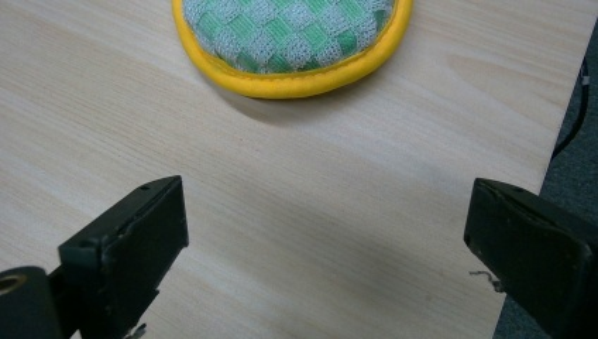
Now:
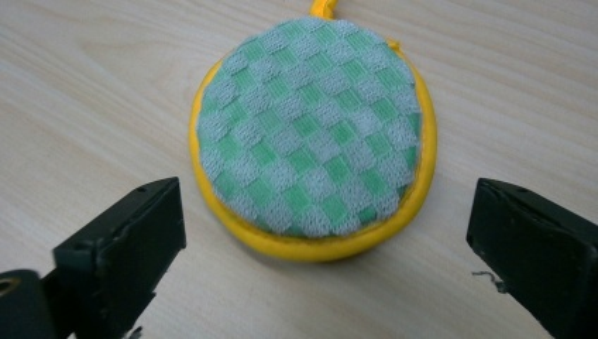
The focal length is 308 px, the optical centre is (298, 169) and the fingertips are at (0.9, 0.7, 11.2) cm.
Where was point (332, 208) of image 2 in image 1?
[312, 34]
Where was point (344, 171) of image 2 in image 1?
[322, 3]
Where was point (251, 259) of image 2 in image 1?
[239, 113]
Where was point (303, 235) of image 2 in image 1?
[286, 62]
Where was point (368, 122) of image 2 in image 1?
out of view
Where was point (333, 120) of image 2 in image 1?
out of view
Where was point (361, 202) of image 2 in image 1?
[340, 26]
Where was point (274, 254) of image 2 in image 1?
[259, 93]
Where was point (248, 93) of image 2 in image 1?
out of view
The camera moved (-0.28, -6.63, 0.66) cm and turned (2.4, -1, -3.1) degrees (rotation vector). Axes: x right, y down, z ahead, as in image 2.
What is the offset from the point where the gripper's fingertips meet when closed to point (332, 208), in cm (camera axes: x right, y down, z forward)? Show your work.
Match in image 1: (312, 34)
Lens distortion: small
With the camera's turn undone = (312, 34) rotated by (-2.4, 1, 3.1) degrees = (324, 50)
Shift in y = 50 − 208 = -158 px
Pixels from centre = 50 − 169 = -119 px
Depth = (focal length × move down − pixels from centre × move ahead) / shift = (308 × (-6.63) − (-119) × 0.66) / (-158) = (-2042.04 − (-78.54)) / (-158) = -1963.5 / (-158) = 12.4 cm
Right of the camera = (x − centre x) × depth / focal length = (332 − 298) × 12.4 / 308 = 1.4 cm
Down from the camera = (y − centre y) × depth / focal length = (208 − 169) × 12.4 / 308 = 1.6 cm
From the fingertips = (right, down, depth) − fingertips = (1.4, 1.6, 12.4) − (0.9, 0.7, 11.2) = (0.5, 0.9, 1.2) cm
If I closed now, would that point be between the fingertips? maybe
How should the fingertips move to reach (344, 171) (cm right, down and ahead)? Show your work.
Match in image 1: (322, 3)
Lens distortion: small
With the camera's turn undone = (322, 3) rotated by (-2.4, 1, 3.1) degrees = (335, 21)
Shift in y = 21 − 171 = -150 px
Pixels from centre = 21 − 169 = -148 px
Depth = (focal length × move down − pixels from centre × move ahead) / shift = (308 × (-6.63) − (-148) × 0.66) / (-150) = (-2042.04 − (-97.68)) / (-150) = -1944.36 / (-150) = 13.0 cm
Right of the camera = (x − centre x) × depth / focal length = (344 − 298) × 13.0 / 308 = 1.9 cm
Down from the camera = (y − centre y) × depth / focal length = (171 − 169) × 13.0 / 308 = 0.1 cm
From the fingertips = (right, down, depth) − fingertips = (1.9, 0.1, 13.0) − (0.9, 0.7, 11.2) = (1.0, -0.6, 1.8) cm
If I closed now, would that point be between the fingertips? no
